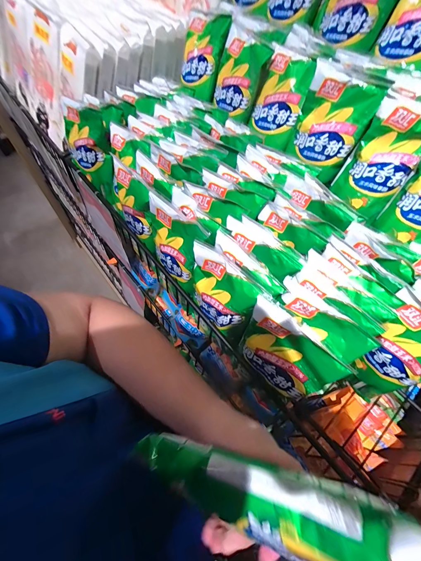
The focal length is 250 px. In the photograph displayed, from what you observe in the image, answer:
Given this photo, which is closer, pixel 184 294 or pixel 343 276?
pixel 343 276

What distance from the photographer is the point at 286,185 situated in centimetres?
37.4

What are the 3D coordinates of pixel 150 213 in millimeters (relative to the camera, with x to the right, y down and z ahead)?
(-86, -96, 365)

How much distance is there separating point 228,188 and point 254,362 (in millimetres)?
243

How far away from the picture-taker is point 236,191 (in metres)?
0.362

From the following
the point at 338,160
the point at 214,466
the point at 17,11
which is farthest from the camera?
the point at 17,11

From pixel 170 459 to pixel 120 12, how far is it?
2.371ft

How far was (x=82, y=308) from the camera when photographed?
32.0 centimetres

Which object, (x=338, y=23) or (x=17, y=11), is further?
(x=17, y=11)

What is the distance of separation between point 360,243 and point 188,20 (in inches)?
20.90

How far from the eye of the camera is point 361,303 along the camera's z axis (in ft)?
0.922

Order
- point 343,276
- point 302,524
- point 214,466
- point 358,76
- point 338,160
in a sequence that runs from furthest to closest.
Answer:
point 338,160 > point 358,76 > point 343,276 > point 214,466 > point 302,524

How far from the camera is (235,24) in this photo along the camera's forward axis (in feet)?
1.378

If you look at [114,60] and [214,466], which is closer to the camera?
[214,466]

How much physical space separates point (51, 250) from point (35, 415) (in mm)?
1857

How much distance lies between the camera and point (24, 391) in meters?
0.193

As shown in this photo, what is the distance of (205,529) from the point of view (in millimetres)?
220

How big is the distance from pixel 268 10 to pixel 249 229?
39.8 centimetres

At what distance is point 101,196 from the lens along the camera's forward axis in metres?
0.476

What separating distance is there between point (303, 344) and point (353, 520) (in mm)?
148

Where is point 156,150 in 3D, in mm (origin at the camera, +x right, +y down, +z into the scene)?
(-83, -202, 393)

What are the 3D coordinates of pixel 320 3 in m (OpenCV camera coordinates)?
(0.174, -0.438, 0.402)

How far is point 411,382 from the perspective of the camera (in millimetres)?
301
